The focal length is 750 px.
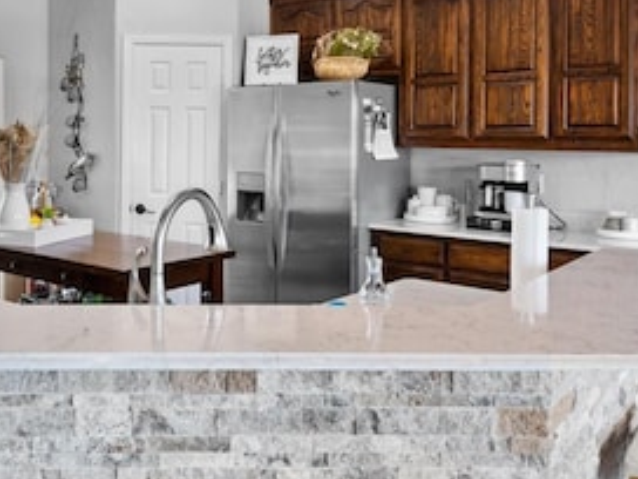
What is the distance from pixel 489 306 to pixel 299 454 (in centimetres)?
52

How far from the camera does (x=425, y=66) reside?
495 centimetres

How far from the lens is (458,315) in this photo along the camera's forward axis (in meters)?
1.56

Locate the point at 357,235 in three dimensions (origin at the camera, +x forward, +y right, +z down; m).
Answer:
(4.80, 0.22, -0.04)

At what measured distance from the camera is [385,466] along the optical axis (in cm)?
141

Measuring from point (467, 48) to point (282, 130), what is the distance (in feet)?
4.08

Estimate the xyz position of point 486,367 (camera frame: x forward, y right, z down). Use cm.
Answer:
(131, 26, 20)

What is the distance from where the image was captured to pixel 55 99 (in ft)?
18.3

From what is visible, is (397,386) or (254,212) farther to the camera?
(254,212)

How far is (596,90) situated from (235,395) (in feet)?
12.1

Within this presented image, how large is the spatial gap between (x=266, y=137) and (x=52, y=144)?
187cm

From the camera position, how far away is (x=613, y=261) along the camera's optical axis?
7.32ft

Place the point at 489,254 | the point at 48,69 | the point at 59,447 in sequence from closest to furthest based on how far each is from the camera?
the point at 59,447
the point at 489,254
the point at 48,69

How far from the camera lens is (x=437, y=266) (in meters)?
4.75

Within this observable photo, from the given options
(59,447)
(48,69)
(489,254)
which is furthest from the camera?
(48,69)

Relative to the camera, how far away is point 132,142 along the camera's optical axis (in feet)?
17.0

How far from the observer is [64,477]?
4.25ft

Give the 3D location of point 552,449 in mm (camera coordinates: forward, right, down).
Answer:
(1505, 399, 363)

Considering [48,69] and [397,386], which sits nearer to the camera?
[397,386]

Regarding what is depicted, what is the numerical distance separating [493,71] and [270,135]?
1.41m

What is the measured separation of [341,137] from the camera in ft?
15.4

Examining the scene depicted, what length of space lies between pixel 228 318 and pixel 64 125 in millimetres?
4577
